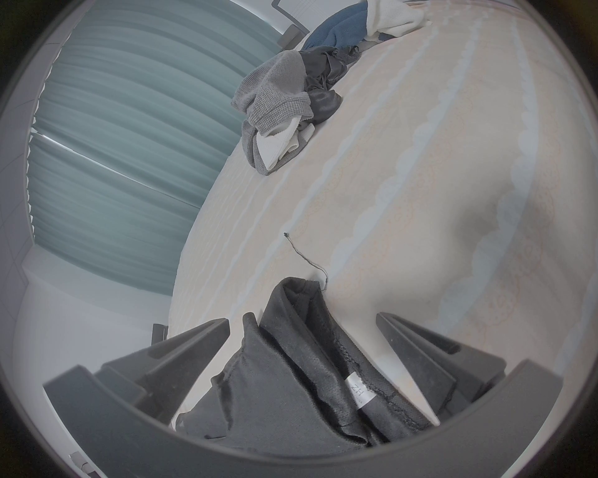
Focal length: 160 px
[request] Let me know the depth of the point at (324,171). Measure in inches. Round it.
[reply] 7
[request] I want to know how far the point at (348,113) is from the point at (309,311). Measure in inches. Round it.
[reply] 9
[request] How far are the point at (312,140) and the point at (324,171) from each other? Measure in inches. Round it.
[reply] 3
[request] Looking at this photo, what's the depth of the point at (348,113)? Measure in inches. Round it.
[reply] 7
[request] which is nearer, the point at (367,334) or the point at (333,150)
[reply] point at (367,334)
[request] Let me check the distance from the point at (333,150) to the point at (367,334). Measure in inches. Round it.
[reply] 7
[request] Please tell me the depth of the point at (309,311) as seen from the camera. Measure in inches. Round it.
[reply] 4
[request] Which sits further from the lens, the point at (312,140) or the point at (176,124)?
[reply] point at (176,124)
